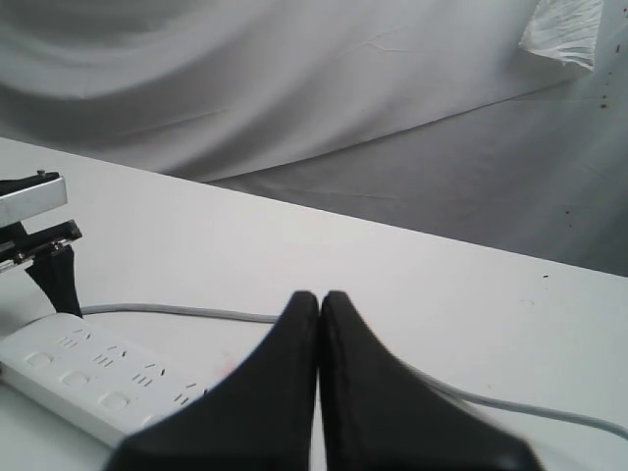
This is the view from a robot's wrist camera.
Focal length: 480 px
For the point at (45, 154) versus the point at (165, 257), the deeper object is the point at (45, 154).
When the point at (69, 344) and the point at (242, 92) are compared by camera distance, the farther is the point at (242, 92).
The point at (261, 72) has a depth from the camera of 123.7 cm.
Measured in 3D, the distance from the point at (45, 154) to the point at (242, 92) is 50.4 cm.
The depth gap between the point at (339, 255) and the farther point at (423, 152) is 55.6 cm.
